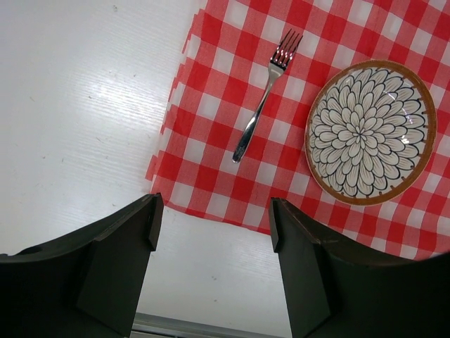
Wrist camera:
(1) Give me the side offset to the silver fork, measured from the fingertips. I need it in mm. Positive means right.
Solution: 58
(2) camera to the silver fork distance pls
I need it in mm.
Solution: 386
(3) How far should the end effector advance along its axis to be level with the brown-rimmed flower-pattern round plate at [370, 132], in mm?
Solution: 232
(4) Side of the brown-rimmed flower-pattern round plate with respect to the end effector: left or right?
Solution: right
